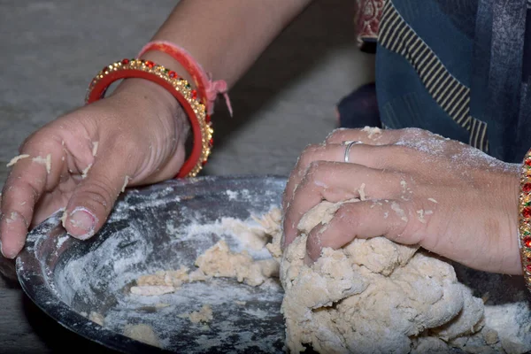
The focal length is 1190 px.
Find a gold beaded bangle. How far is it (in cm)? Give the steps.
Pixel: (172, 88)
Opposite edges: (112, 63), (211, 143)
Size in pixels = √((211 − 112)² + (143 − 63)²) = 127 px
True size ≈ 6.1 cm
Distance = focal length × true size ÷ size in pixels = 1190 × 6.1 ÷ 127 = 57.2 cm
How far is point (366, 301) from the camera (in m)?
0.453
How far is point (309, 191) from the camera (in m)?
0.465
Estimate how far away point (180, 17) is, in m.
0.590
